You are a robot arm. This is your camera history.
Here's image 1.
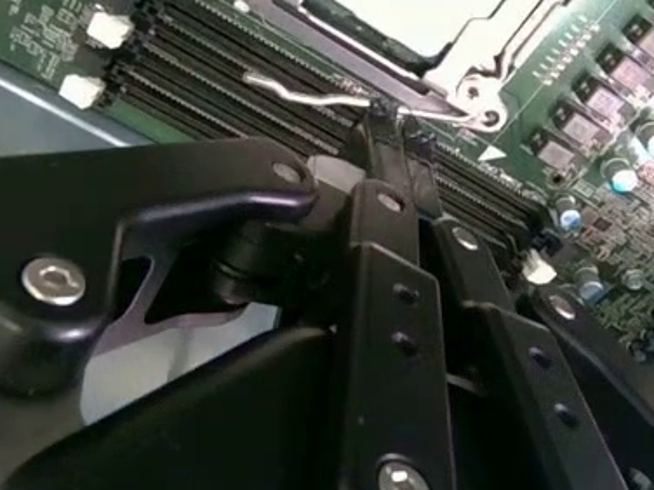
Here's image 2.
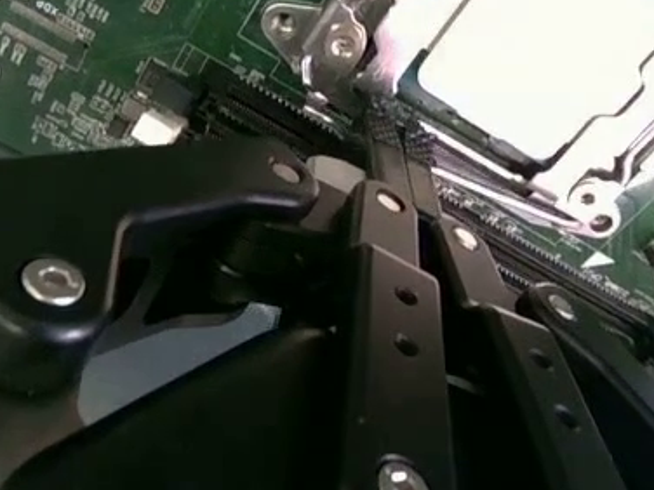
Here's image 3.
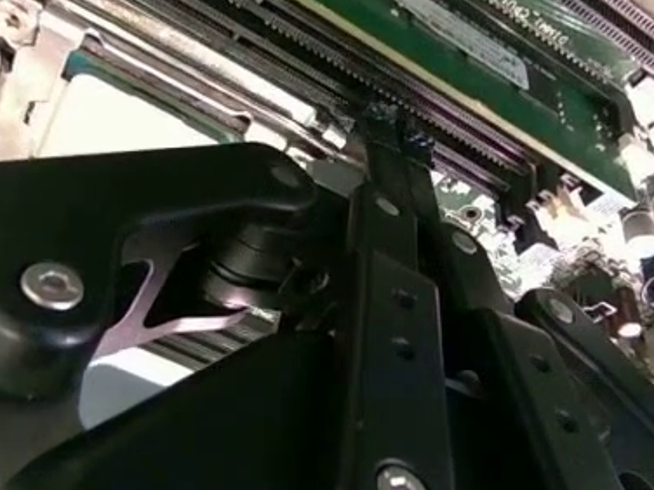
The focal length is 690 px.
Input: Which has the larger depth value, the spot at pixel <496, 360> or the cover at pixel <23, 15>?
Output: the cover at pixel <23, 15>
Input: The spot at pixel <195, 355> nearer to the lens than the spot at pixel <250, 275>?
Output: no
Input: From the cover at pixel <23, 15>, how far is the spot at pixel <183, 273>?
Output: 7.2 centimeters
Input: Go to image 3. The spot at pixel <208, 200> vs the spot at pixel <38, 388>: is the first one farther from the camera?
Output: yes
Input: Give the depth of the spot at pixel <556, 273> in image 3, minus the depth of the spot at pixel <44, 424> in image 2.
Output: 11.5 centimeters
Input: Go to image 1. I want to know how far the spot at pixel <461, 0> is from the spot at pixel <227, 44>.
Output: 6.5 centimeters
